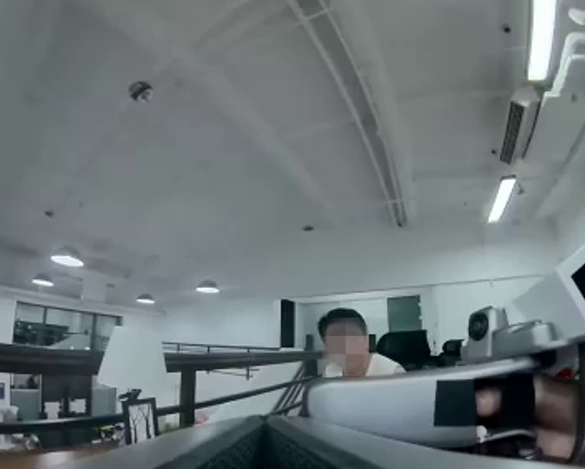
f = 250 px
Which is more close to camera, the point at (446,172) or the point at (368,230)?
point at (446,172)
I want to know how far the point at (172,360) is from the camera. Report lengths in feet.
2.6
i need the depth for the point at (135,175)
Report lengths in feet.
10.5
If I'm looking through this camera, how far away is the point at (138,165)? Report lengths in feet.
10.1
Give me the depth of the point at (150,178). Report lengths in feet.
10.9
